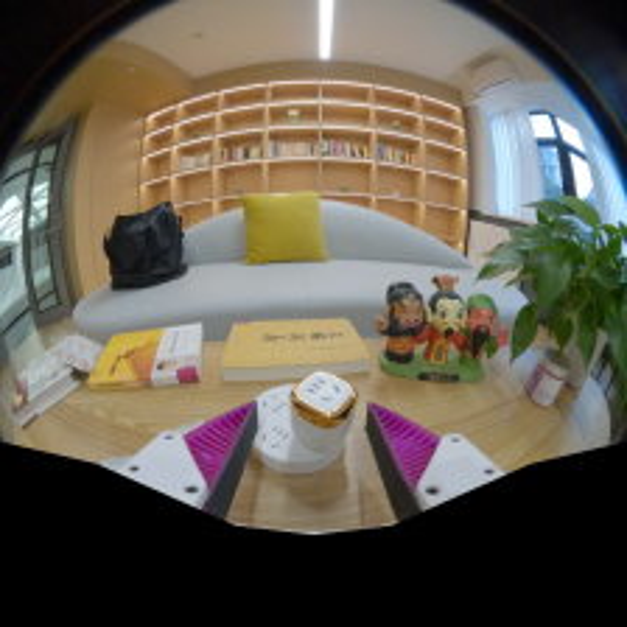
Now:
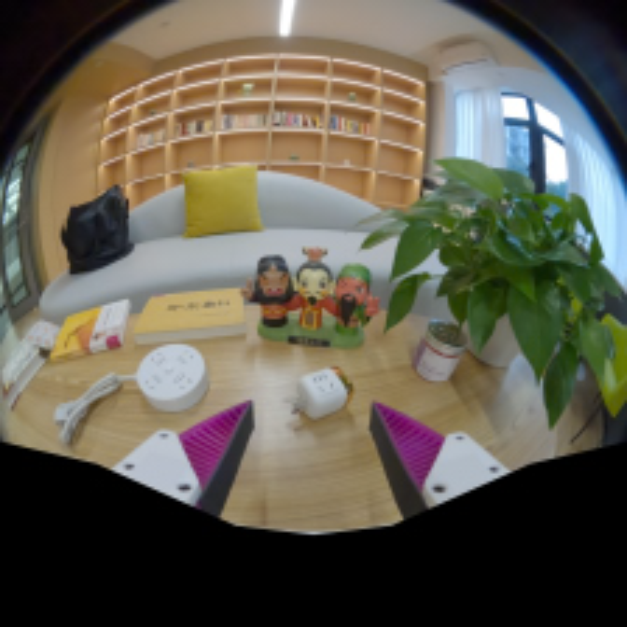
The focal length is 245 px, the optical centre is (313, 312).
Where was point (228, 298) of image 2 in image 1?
[338, 329]
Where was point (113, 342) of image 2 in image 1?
[188, 376]
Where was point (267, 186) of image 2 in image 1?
[330, 214]
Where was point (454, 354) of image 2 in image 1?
[563, 376]
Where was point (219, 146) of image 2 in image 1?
[268, 175]
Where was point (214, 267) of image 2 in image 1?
[289, 295]
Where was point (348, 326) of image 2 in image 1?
[475, 359]
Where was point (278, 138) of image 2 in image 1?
[328, 168]
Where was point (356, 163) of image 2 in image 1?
[405, 195]
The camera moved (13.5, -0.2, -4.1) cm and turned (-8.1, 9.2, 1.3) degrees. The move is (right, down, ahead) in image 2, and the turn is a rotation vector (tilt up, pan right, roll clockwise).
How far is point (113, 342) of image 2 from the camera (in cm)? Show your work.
In image 1: (188, 376)
Lens distortion: too large to triangulate
Estimated depth ≈ 31.4 cm
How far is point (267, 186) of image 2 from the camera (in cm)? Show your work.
In image 1: (330, 214)
Lens distortion: too large to triangulate
Estimated depth ≈ 118.0 cm
